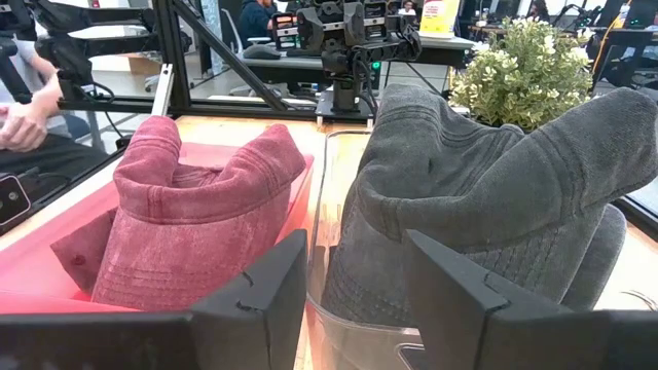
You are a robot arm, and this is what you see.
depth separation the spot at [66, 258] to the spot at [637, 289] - 60 millimetres.
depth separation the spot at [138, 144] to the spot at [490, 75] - 166 millimetres.
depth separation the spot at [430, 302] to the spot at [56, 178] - 382 millimetres.
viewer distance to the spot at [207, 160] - 420 millimetres.
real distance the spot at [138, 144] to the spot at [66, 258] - 105 millimetres.
